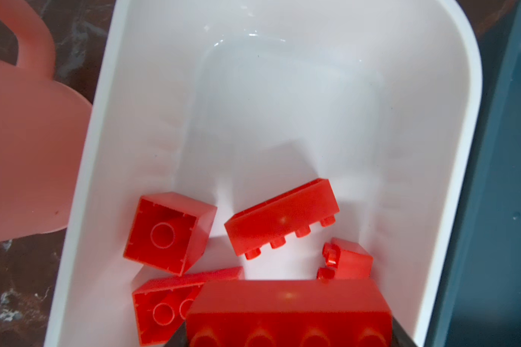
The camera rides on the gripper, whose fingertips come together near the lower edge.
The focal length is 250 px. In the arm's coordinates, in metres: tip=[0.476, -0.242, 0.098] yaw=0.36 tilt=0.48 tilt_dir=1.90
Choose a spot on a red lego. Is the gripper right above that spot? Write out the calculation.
Red lego: pixel (288, 346)
Spot straight below the gripper: (288, 332)
Gap right in the picture ≈ 0.000 m
Gap up in the picture ≈ 0.005 m (as if seen from straight overhead; perspective puts the point's pixel below the landing spot)
Picture right, in the arm's axes = (cos(yaw), sin(yaw)) = (cos(0.36), sin(0.36)) = (0.936, 0.352)
Picture up, in the arm's axes = (-sin(yaw), cos(yaw)) = (-0.352, 0.936)
Move = gap right · picture right + gap up · picture up = 0.000 · (0.936, 0.352) + 0.005 · (-0.352, 0.936) = (-0.002, 0.005) m
Target = tip + move = (0.476, -0.242) + (-0.002, 0.005) = (0.474, -0.237) m
Distance to move = √((-0.002)² + 0.005²) = 0.005 m
Lined up (within 0.02 m)? 0.005 < 0.02, so yes
